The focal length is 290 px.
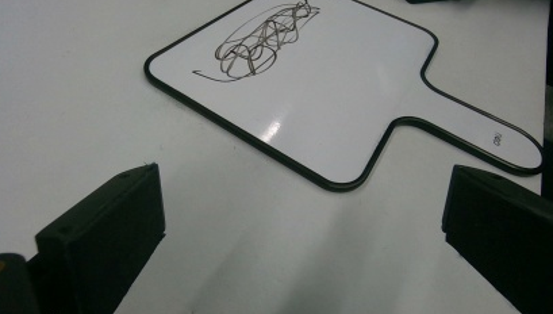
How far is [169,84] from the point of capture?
0.623 ft

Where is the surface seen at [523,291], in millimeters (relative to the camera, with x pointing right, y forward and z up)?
(56, 66, -31)

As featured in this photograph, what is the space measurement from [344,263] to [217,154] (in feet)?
0.285

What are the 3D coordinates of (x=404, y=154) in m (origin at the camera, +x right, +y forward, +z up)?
(0.079, 0.179, 0.001)

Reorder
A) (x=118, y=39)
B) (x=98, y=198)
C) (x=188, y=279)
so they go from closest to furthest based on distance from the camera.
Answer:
(x=98, y=198)
(x=188, y=279)
(x=118, y=39)

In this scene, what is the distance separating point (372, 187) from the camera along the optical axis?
0.163 metres

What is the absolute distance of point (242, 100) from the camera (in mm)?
188

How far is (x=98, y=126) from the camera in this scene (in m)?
0.167

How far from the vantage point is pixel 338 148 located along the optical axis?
0.174 metres

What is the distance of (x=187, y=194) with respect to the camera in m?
0.149

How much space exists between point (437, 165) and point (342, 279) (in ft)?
0.313

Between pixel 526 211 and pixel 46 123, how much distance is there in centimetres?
21.4

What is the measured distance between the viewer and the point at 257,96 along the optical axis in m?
0.192

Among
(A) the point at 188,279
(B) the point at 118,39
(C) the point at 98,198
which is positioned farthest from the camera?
(B) the point at 118,39

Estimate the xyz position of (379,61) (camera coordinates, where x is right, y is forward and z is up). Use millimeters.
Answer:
(81, 230, 75)

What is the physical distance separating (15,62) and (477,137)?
309 mm

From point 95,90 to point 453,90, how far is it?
25.4cm

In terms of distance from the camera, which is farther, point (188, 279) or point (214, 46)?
point (214, 46)

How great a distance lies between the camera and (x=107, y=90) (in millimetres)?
185

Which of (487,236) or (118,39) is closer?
(487,236)

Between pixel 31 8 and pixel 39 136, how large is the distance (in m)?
0.139

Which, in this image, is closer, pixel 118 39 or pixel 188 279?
pixel 188 279

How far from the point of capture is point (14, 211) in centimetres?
13.4
